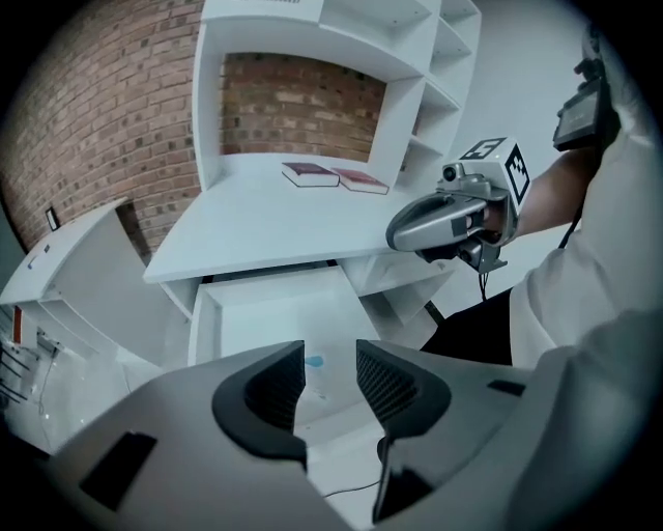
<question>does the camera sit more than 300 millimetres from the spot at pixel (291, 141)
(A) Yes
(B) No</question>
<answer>A</answer>
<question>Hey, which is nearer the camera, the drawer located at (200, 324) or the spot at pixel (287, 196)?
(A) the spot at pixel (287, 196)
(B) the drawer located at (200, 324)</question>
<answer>B</answer>
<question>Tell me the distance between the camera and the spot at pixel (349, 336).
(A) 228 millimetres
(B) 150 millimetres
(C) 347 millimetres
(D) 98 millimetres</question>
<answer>C</answer>
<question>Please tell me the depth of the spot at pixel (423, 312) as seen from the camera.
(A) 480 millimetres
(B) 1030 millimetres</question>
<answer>B</answer>
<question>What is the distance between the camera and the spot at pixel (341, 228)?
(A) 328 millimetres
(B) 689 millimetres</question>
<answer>A</answer>
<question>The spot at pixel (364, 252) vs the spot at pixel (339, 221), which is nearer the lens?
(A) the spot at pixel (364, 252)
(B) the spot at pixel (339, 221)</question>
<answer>A</answer>
